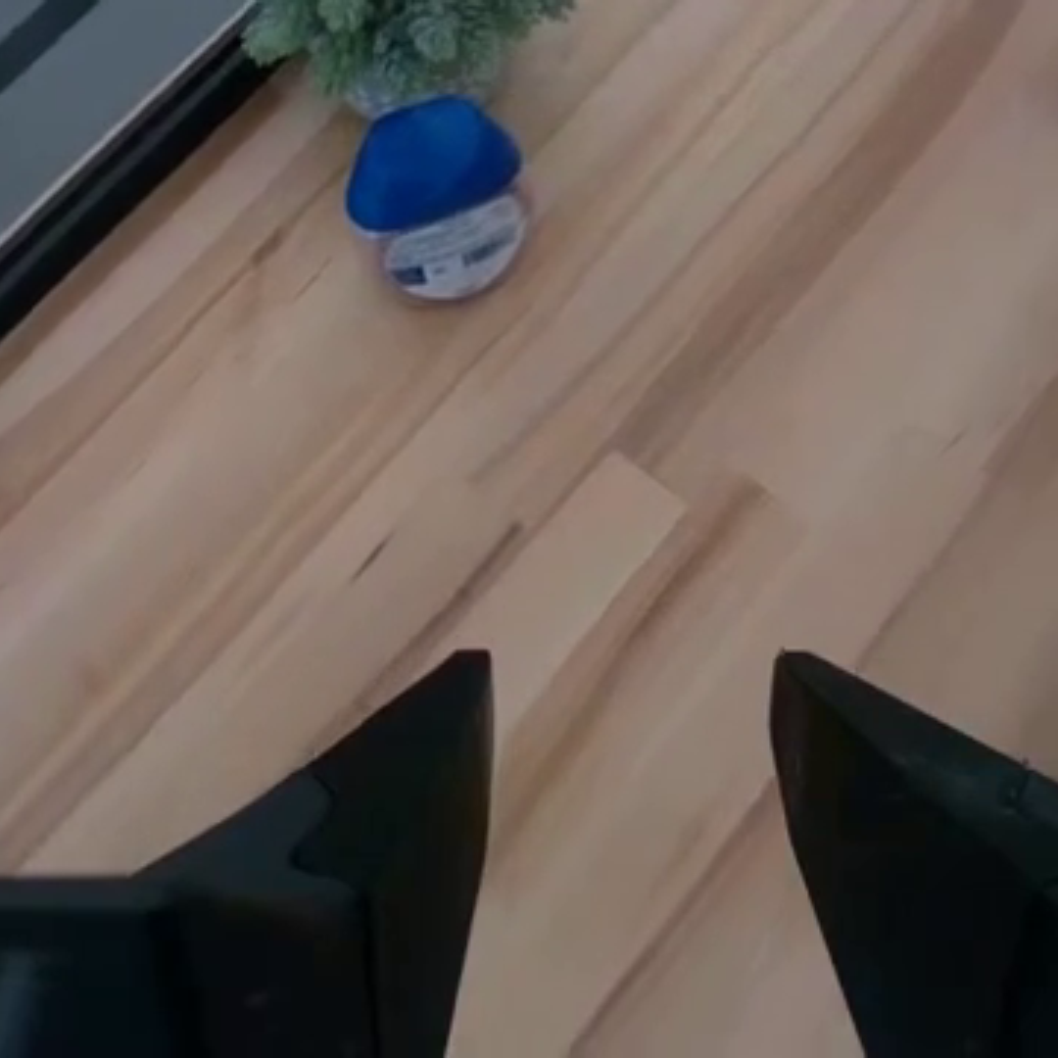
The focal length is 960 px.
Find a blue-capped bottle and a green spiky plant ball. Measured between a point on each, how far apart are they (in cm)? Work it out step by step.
Blue-capped bottle: at (436, 192), depth ≈ 35.7 cm
Green spiky plant ball: at (415, 48), depth ≈ 36.7 cm
Gap in the image plane ≈ 6.1 cm
Depth gap = 36.7 - 35.7 = 1.0 cm
Straight-line distance = √(gap in the image plane² + depth gap²) = √(6.1² + 1.0²) = 6.2 cm
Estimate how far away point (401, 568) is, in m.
0.405
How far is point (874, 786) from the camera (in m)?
0.080
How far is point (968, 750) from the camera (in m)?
0.079
